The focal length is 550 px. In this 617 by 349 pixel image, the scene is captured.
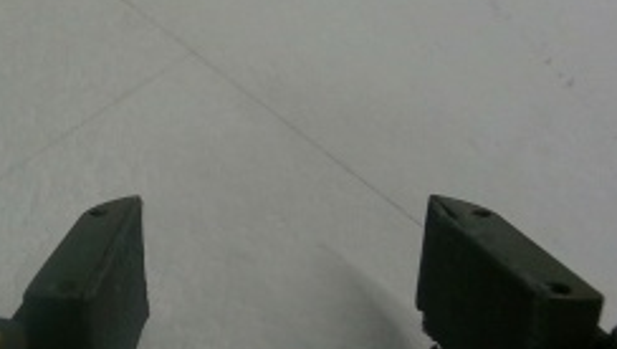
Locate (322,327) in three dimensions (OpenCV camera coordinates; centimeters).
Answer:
(0.3, 3.2, 11.6)

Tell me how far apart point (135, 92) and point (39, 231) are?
47mm

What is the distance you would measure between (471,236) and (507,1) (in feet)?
0.419

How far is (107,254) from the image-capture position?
74 mm

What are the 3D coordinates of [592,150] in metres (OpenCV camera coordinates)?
(0.074, -0.006, 0.156)

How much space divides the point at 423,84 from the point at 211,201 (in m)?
0.071

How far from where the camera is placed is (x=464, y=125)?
0.155 metres

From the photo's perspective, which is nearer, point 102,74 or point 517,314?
point 517,314

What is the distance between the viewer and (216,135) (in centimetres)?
14.1

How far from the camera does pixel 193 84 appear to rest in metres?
0.150

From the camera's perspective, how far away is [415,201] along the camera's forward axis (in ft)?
0.453

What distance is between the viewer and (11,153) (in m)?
0.129

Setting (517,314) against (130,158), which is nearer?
(517,314)

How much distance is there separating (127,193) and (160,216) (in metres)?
0.010

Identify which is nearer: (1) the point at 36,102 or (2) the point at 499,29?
(1) the point at 36,102

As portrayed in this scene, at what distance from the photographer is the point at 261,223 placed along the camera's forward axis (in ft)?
0.422

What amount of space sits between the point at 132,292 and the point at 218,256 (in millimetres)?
38

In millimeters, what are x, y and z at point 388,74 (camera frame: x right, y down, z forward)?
(22, -28, 162)

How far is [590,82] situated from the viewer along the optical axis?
0.562 feet

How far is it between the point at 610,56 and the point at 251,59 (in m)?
0.107

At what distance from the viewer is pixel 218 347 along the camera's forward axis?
4.33 inches

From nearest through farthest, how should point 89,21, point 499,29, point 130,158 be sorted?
point 130,158
point 89,21
point 499,29

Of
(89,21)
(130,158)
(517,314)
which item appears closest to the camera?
(517,314)
